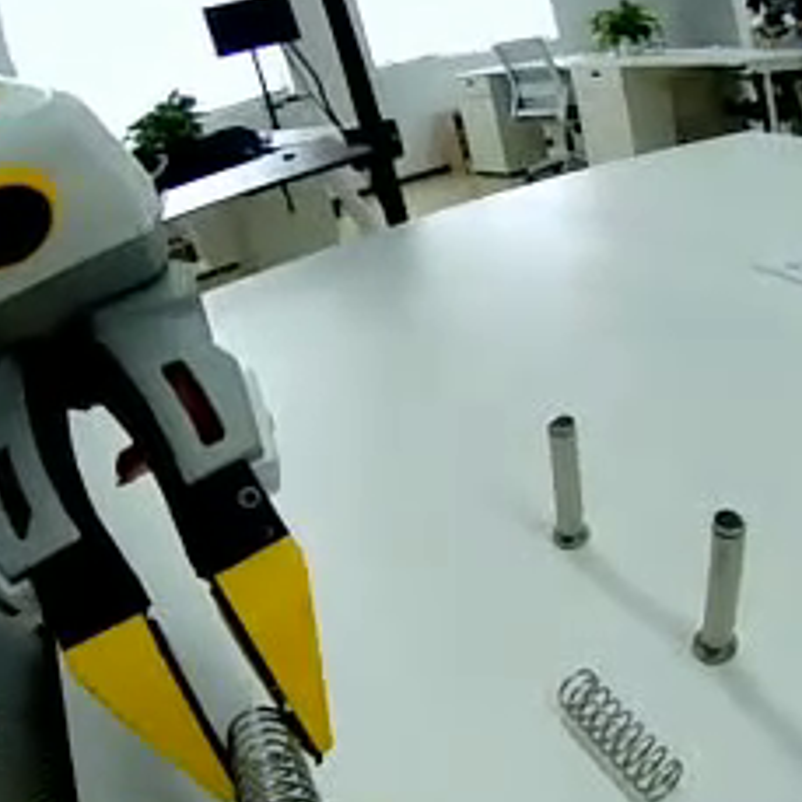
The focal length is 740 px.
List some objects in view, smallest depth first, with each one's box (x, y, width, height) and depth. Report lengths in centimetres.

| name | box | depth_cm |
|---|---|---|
| metal pin | [690, 508, 56, 157] | 22.4 |
| metal pin | [546, 413, 42, 137] | 27.5 |
| green potted plant | [126, 91, 77, 81] | 283.6 |
| gray mesh chair | [494, 39, 87, 140] | 374.5 |

